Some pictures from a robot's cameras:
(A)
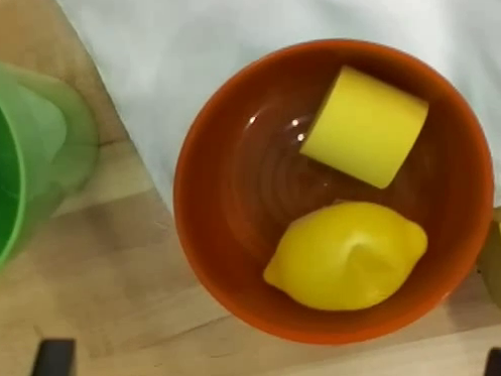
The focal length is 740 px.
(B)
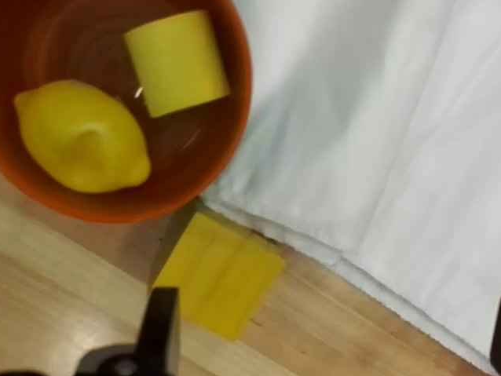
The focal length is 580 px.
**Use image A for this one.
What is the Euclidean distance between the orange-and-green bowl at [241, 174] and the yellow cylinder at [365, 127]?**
Approx. 6.6 centimetres

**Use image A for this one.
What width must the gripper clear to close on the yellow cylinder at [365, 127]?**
Approx. 3.7 centimetres

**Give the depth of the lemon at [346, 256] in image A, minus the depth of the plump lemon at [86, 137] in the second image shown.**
5.2 centimetres

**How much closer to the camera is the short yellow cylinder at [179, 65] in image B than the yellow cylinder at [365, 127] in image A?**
4.3 centimetres

